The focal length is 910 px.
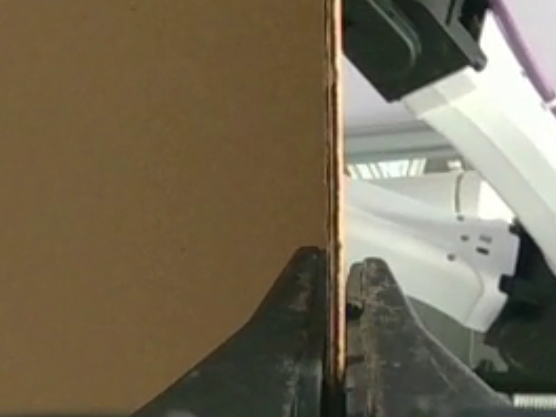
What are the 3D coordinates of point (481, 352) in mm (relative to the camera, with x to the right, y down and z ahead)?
(133, 93, 591)

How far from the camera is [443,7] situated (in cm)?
44.4

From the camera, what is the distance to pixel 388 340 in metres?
0.096

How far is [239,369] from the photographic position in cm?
9.0

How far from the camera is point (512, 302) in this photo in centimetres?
56.2

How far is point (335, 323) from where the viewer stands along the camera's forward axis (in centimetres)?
10.7

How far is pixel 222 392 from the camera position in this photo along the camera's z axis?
0.279ft

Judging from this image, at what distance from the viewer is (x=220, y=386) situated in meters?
0.087

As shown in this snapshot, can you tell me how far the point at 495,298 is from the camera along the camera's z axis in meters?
0.561

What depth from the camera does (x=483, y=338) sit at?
0.578m
